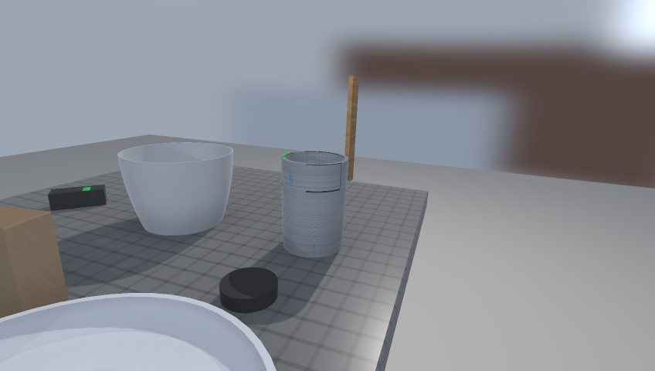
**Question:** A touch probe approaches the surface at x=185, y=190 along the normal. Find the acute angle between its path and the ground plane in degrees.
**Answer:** 8

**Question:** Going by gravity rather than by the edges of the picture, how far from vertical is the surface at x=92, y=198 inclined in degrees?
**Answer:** 0

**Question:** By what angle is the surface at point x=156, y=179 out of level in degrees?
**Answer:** 85

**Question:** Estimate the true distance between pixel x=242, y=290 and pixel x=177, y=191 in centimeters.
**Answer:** 14.3

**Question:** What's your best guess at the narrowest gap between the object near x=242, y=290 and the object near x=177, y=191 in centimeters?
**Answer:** 10.9

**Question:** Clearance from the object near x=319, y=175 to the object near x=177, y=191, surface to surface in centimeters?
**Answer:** 7.1

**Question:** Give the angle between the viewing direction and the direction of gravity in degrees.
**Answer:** 74

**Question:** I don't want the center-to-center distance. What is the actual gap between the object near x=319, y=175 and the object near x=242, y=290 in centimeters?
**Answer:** 5.2

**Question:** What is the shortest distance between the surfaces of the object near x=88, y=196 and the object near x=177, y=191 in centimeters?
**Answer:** 7.2

